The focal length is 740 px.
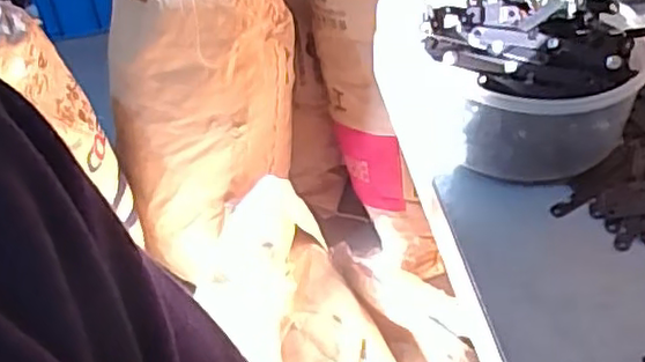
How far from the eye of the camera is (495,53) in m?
0.47

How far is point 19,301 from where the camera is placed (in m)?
0.18

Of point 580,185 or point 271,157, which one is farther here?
point 271,157

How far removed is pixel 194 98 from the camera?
117.9 centimetres

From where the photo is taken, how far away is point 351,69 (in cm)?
141.2

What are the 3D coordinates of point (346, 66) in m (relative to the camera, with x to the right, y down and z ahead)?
(0.045, -0.219, 1.414)

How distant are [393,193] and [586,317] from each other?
1060 mm

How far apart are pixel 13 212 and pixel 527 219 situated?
33.9cm

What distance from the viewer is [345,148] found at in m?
1.51

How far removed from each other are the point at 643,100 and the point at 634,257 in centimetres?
14.7

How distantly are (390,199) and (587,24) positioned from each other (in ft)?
3.26

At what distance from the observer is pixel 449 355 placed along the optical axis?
107.1 centimetres

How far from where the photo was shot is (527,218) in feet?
1.50

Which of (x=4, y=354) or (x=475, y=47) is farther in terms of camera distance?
(x=475, y=47)

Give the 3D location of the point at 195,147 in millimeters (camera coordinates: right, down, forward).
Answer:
(-212, -56, 1234)

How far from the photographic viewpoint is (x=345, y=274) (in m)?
1.20

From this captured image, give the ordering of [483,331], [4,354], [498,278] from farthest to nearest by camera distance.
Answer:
[483,331], [498,278], [4,354]

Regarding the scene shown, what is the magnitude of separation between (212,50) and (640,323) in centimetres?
86.8

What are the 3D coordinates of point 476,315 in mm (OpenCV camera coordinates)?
(206, 179, 1022)

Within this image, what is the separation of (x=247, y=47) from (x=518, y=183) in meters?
0.79

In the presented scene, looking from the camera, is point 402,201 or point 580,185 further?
point 402,201

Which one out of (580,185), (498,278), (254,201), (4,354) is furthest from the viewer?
(254,201)

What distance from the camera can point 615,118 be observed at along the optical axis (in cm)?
48.1
